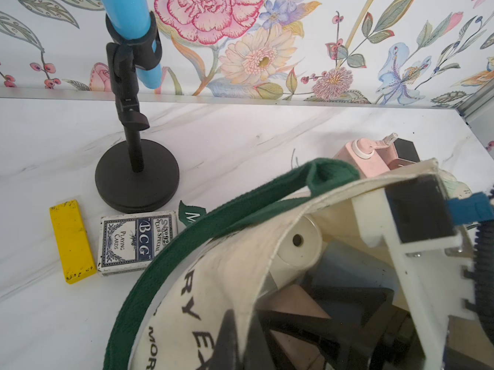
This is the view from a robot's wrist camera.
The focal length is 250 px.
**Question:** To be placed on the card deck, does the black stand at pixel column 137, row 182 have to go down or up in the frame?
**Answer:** down

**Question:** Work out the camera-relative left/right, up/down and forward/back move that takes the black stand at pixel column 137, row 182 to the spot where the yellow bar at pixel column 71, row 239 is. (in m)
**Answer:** 0.058 m left / 0.064 m down / 0.046 m back

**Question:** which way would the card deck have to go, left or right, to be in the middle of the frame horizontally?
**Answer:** right

